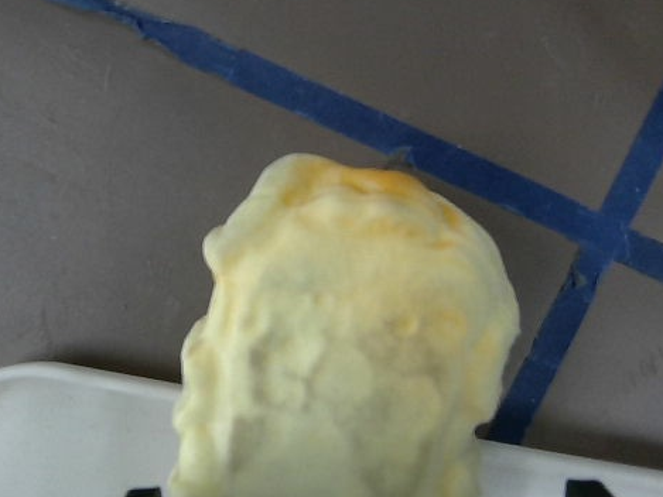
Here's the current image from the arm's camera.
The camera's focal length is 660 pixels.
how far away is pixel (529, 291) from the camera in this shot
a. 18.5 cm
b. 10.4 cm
a.
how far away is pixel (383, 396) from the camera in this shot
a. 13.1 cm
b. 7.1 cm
a.
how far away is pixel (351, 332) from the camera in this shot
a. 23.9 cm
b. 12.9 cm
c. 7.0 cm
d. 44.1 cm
b.
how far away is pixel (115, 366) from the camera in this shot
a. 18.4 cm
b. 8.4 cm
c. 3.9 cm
a.
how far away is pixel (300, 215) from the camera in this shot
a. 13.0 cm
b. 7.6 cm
a.
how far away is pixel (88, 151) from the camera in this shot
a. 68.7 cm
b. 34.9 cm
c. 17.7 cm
c.
